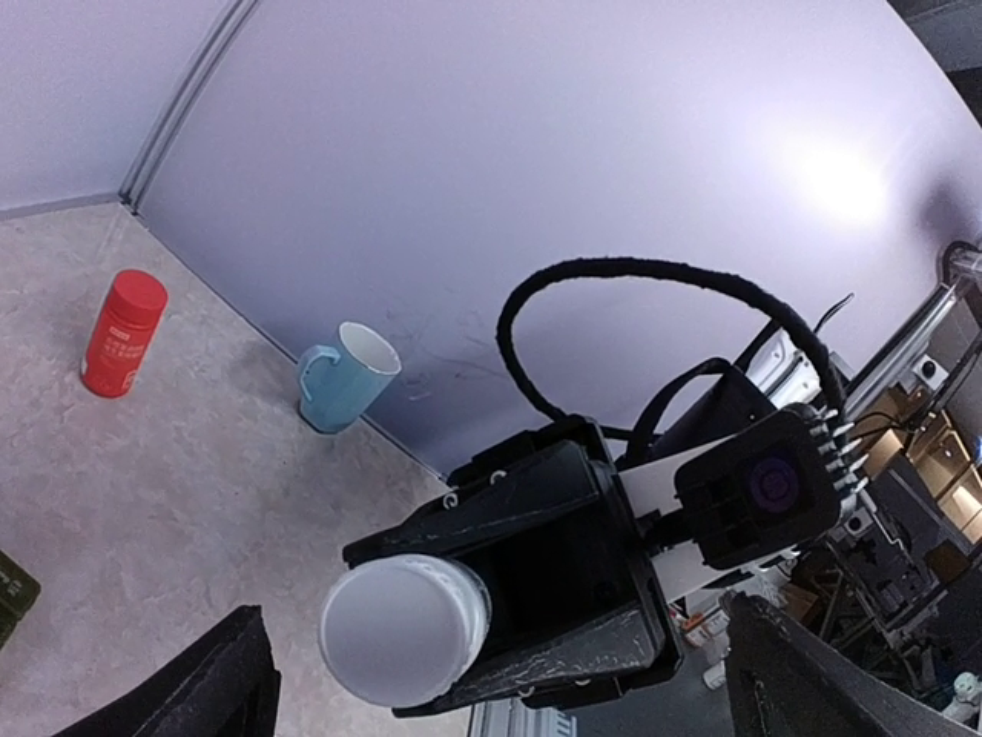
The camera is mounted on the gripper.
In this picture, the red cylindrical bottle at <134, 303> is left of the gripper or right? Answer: The red cylindrical bottle at <134, 303>? left.
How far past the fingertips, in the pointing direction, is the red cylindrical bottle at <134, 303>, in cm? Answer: Around 28.6 centimeters forward.
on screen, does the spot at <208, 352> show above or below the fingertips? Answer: The spot at <208, 352> appears above the fingertips in the frame.
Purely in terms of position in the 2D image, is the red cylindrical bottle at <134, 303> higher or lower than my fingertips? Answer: The red cylindrical bottle at <134, 303> is higher in the 2D image.
